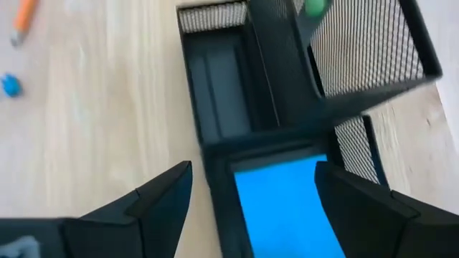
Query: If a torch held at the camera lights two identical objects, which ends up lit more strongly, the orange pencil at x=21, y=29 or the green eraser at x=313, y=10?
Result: the green eraser
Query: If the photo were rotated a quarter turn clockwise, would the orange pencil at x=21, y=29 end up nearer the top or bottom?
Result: top
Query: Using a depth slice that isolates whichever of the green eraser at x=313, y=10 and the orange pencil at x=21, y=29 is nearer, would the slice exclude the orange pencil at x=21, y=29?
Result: yes
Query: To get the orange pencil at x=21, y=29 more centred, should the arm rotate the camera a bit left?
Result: yes
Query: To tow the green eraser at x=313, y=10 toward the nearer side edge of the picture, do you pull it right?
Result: yes
